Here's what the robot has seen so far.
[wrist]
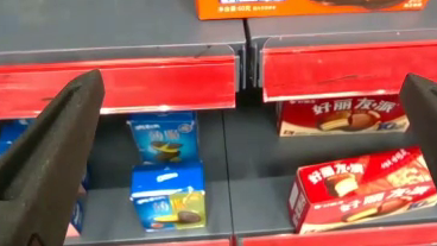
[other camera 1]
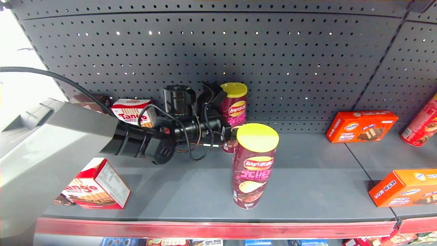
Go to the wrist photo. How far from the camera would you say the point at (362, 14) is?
297 mm
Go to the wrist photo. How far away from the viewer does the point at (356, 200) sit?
509 mm
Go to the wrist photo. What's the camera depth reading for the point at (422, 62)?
291 mm
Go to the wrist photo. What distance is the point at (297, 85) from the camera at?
312 mm
